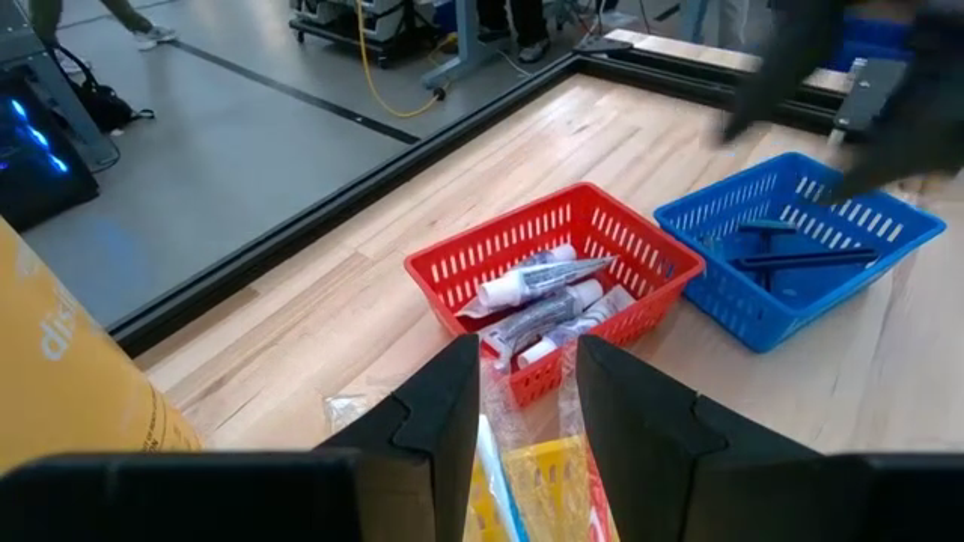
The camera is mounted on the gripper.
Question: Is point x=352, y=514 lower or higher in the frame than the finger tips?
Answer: lower

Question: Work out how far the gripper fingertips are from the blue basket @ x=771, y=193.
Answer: 35.7 cm

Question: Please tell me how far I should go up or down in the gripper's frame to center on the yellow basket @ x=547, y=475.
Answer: 9.1 cm down

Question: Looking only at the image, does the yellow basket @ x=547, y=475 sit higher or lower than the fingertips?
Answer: lower

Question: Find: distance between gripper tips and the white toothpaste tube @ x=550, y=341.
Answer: 18.2 cm

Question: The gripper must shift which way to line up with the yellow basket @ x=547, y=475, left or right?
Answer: right

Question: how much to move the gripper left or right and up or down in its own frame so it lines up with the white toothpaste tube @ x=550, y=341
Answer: 2.7 cm right and 7.9 cm down

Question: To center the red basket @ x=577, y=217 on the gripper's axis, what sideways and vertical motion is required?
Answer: 5.6 cm right and 2.7 cm down

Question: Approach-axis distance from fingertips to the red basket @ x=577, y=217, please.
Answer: 25.5 cm

